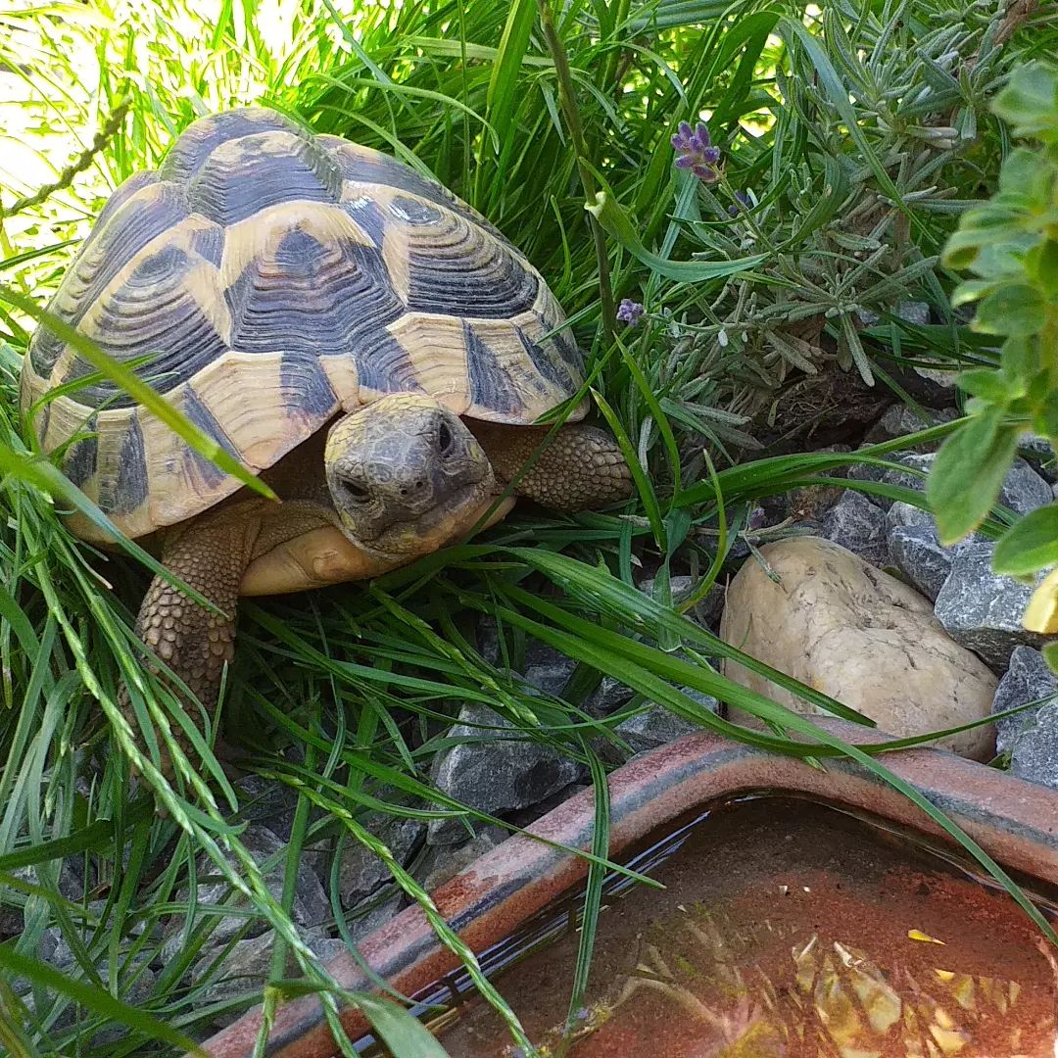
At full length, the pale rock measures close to 65mm.
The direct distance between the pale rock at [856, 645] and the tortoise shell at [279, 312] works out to 149mm.
